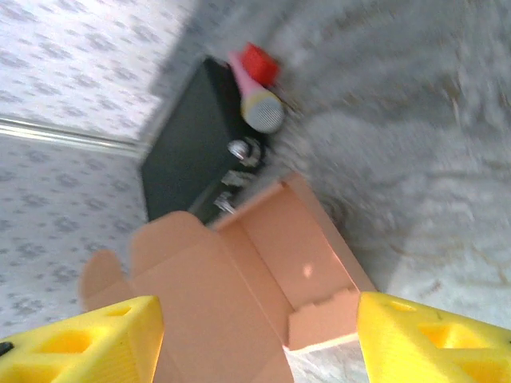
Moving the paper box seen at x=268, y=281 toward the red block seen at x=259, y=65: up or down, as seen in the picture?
Up.
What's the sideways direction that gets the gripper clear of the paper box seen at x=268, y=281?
Left.
